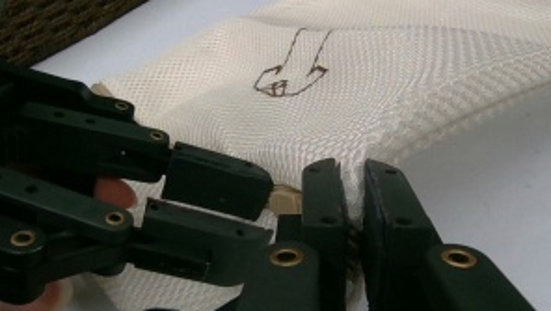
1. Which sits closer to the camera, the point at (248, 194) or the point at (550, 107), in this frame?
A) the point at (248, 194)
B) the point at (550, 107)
A)
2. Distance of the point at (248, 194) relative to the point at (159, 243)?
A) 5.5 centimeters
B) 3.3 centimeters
A)
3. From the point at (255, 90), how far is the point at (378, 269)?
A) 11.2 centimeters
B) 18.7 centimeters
B)
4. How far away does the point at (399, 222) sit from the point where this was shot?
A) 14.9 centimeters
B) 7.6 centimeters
B)
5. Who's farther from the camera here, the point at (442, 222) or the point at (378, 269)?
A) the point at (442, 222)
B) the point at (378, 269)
A)
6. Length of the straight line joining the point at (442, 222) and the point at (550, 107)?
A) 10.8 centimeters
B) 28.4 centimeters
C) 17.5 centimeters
A)
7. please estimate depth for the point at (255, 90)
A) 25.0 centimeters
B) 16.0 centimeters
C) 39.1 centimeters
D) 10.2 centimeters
A)
